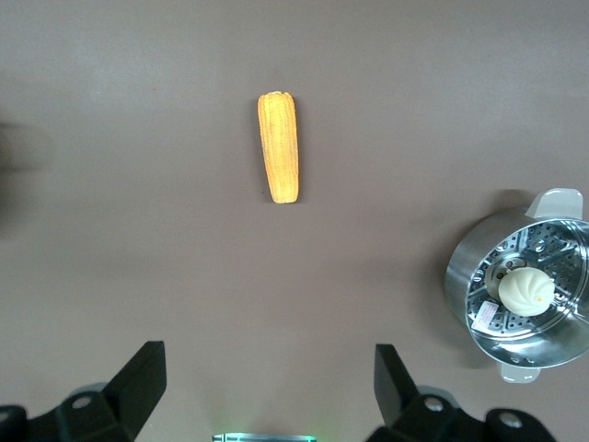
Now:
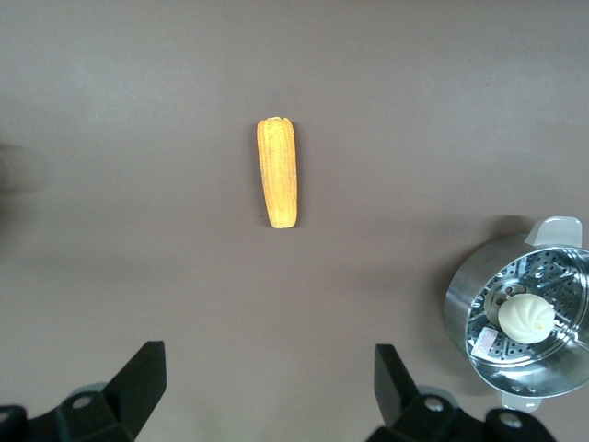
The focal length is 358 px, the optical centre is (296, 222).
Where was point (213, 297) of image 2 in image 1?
[216, 273]
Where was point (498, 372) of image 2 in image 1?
[498, 345]
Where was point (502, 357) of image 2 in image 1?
[503, 331]
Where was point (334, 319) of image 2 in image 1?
[336, 293]
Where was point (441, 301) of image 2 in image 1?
[441, 276]
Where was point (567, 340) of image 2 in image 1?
[567, 312]
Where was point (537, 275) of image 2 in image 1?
[538, 249]
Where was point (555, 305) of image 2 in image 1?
[555, 278]
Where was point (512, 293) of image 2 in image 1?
[512, 267]
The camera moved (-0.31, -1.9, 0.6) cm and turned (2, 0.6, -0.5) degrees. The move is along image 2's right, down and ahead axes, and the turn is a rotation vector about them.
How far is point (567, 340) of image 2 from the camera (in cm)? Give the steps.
Match in image 1: (567, 312)
Lens distortion: small
Corrected for the turn = (567, 312) rotated by (-2, -0.6, 0.5) degrees = (563, 327)
Parallax in y = 327 - 340 = -13 px
Pixels from centre = 327 - 222 = 105 px
Depth = (focal length × move down - pixels from centre × move ahead) / parallax = (358 × (-1.9) - 105 × 0.6) / (-13) = (-680.2 - 63) / (-13) = -743.2 / (-13) = 57.2 cm
